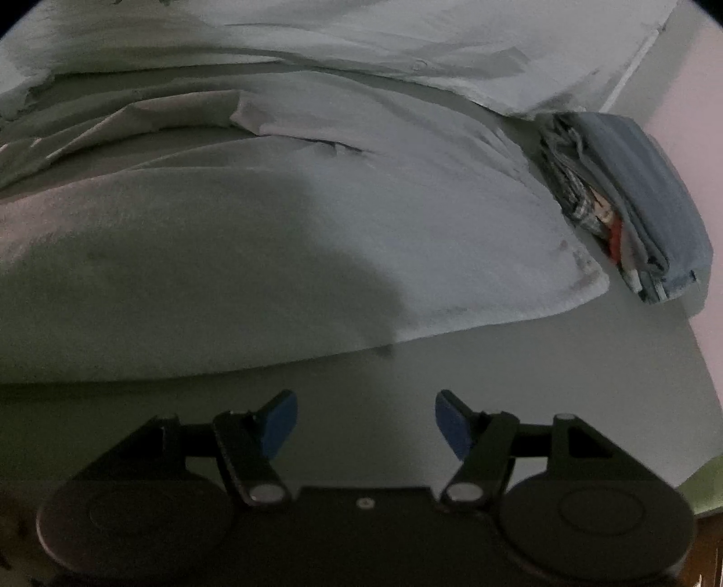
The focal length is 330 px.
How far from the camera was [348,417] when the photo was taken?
0.216m

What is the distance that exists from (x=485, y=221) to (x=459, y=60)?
33.4 cm

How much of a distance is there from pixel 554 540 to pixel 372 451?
0.591 feet

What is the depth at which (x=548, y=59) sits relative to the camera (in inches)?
15.83

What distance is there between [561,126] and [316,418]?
0.533 m

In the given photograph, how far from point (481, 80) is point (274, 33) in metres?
0.348

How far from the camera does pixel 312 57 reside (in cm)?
41.9

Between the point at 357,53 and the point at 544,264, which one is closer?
the point at 544,264

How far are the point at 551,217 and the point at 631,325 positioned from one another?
0.602ft

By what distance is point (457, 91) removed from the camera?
1.634 ft

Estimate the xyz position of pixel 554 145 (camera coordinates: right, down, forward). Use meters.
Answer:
(0.300, -0.259, 0.431)

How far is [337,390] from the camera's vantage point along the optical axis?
0.734 feet

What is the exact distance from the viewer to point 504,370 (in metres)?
0.259

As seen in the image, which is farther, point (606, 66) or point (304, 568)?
point (606, 66)

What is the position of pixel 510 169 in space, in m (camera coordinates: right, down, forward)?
(0.202, -0.195, 0.414)

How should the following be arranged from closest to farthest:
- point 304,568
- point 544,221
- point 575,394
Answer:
point 304,568 < point 575,394 < point 544,221

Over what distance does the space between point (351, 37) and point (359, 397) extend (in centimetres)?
50.0

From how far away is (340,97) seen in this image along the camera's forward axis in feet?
1.295

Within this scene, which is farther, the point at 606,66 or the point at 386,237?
the point at 606,66

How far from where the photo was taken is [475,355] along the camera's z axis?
261mm

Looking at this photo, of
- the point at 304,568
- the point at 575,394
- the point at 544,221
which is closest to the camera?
the point at 304,568

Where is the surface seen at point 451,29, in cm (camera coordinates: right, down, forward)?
(13.2, -42.8, 37.3)

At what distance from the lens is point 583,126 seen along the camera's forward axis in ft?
1.223
